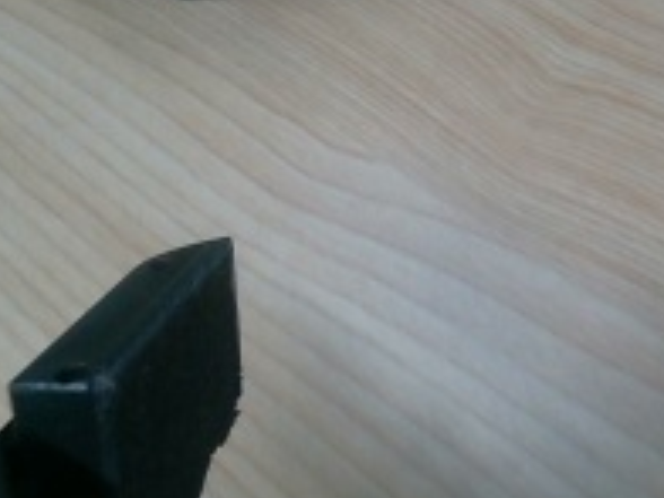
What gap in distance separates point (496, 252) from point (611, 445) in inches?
1.82

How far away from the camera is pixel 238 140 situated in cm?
18.3

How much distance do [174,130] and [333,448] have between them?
0.310ft

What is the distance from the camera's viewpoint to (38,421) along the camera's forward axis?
0.069 m

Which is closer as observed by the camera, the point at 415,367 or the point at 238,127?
the point at 415,367

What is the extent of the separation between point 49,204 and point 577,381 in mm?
125

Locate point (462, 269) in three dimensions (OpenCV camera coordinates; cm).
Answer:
(2.7, 0.4, 15.0)

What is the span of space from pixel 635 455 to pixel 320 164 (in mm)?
94

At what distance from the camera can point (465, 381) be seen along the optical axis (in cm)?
13.6

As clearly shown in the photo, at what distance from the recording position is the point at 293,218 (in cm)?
16.6

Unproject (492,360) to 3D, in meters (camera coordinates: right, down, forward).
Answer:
(0.031, 0.021, 0.137)

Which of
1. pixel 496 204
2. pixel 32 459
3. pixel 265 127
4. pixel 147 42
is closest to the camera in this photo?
pixel 32 459

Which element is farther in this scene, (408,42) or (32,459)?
(408,42)

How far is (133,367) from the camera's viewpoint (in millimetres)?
72

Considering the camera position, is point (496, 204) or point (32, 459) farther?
point (496, 204)

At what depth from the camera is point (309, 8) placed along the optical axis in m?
0.212

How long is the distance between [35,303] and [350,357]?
2.73 inches

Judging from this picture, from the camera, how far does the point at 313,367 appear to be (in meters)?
0.143

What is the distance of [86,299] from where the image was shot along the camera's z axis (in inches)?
6.37

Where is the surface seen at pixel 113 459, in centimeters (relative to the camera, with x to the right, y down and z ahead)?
(-1.9, 1.9, 6.9)

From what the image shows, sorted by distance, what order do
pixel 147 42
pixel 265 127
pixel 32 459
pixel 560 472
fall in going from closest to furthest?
1. pixel 32 459
2. pixel 560 472
3. pixel 265 127
4. pixel 147 42

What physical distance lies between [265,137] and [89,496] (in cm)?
12.4

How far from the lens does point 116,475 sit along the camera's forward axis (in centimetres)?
6.9
